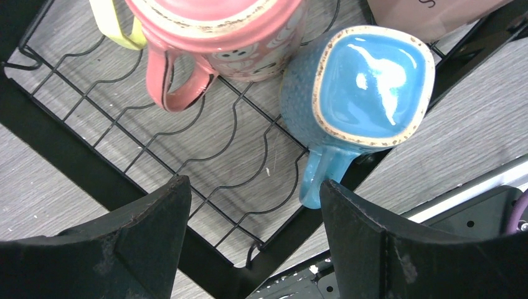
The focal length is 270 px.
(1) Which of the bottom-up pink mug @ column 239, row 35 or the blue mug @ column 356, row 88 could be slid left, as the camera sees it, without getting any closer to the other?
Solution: the bottom-up pink mug
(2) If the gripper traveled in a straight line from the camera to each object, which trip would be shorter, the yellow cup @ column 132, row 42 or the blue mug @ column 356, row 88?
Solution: the blue mug
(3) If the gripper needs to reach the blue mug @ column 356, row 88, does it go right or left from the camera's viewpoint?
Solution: right
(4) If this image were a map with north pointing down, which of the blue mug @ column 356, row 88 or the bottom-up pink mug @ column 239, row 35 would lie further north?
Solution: the blue mug
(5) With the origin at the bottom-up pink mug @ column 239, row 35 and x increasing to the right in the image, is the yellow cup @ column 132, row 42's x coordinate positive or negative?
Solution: negative
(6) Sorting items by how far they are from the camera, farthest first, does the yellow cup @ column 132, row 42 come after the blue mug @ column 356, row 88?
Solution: no
